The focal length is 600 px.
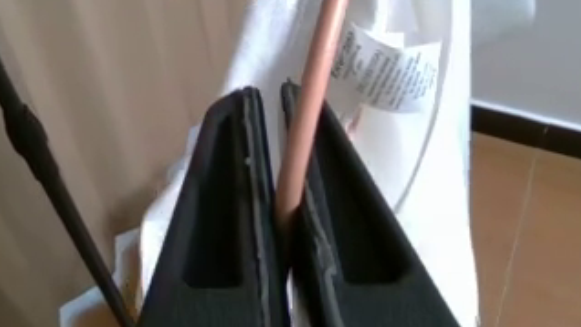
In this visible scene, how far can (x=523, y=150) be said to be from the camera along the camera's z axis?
1597 millimetres

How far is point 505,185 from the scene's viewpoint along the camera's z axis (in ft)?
4.97

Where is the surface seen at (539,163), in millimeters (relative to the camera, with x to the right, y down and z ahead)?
(619, -2, 1551)

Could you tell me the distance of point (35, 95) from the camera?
92.2cm

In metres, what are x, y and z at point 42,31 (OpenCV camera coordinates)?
(-0.391, -0.208, 0.889)

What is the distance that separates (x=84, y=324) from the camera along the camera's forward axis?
1291 millimetres

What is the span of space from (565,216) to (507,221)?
0.422ft

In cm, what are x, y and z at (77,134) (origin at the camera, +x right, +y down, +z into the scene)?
(-39.6, -5.4, 106.4)

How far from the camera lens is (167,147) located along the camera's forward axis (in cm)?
139.6

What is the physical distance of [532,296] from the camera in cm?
130.3

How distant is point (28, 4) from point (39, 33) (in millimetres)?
54

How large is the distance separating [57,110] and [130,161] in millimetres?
302

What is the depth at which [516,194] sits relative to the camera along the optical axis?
1494 millimetres

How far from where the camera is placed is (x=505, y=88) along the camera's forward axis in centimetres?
159.7

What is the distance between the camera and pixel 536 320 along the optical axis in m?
1.26
